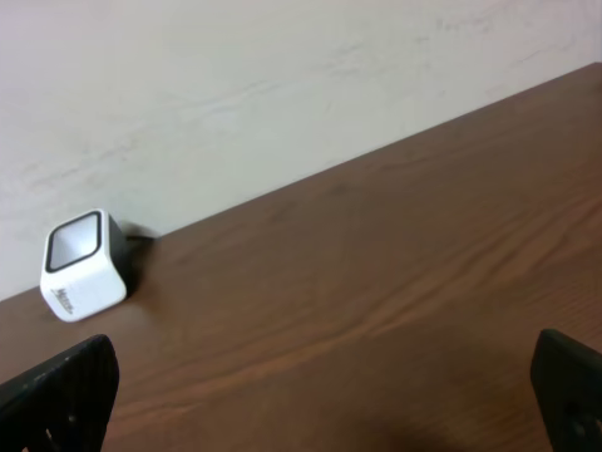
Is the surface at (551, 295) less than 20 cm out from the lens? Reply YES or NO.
NO
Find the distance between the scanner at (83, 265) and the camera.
47.6 cm from the camera.
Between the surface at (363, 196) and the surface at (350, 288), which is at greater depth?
Probably the surface at (363, 196).
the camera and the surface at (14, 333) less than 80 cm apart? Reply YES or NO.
YES
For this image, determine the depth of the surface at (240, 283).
It's about 43.8 cm away.
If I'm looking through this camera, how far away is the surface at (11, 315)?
Estimated at 57.5 cm.
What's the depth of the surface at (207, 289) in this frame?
About 45.3 cm from the camera.
